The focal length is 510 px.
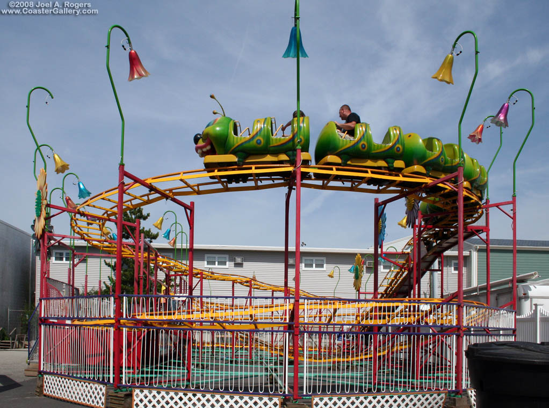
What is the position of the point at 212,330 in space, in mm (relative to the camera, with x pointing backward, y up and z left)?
(-9102, -2238, 1088)

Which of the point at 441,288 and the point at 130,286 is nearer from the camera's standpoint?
the point at 441,288

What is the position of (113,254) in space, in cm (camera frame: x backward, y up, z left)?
(-2147, -210, 674)

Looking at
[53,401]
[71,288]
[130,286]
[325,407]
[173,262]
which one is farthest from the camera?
[130,286]

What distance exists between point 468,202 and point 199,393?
8.41 metres

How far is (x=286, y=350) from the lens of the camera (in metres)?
8.84

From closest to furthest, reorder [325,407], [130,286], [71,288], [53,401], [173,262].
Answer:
[325,407] < [53,401] < [71,288] < [173,262] < [130,286]

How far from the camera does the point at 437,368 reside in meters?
13.4

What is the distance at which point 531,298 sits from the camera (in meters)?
18.6

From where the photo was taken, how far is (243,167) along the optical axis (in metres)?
11.0

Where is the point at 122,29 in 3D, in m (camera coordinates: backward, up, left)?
(-10.13, 3.44, 2.99)

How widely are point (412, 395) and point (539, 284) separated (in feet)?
40.4

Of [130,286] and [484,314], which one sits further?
[130,286]

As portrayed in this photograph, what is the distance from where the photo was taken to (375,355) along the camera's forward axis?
30.4ft

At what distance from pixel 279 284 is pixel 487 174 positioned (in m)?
17.4

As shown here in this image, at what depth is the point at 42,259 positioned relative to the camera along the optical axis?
1219 cm

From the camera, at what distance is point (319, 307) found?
9.91 m

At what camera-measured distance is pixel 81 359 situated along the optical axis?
10.5m

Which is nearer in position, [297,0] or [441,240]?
[297,0]

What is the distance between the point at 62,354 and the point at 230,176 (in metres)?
5.12

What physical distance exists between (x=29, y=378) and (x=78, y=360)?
4365mm

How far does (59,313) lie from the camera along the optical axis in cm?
1115

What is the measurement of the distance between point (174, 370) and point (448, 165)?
8118mm
